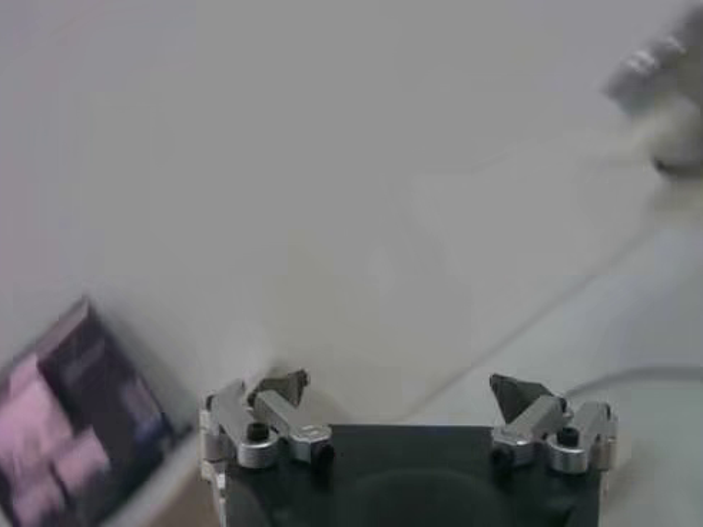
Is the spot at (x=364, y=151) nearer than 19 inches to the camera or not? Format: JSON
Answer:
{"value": false}
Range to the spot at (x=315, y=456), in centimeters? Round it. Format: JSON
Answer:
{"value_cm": 15}
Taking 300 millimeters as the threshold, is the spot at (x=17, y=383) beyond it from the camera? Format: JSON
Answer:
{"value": true}
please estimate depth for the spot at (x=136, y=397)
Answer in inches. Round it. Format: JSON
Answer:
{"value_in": 29}
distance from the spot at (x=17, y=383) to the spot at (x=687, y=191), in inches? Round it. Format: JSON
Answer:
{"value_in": 37}
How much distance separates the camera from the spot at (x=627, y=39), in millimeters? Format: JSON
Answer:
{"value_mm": 585}
